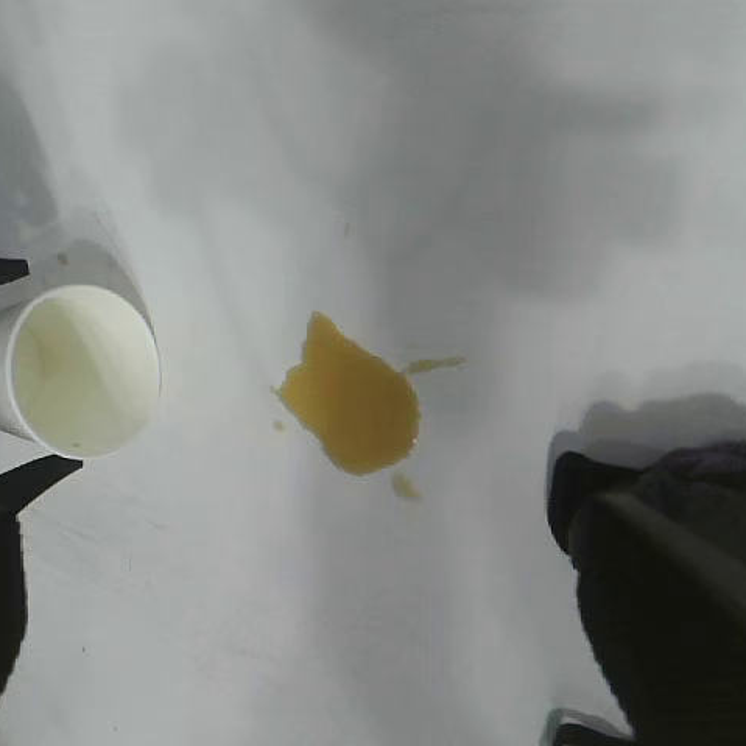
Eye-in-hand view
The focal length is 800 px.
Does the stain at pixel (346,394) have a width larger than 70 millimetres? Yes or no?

no

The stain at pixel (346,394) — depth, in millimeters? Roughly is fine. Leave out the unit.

290

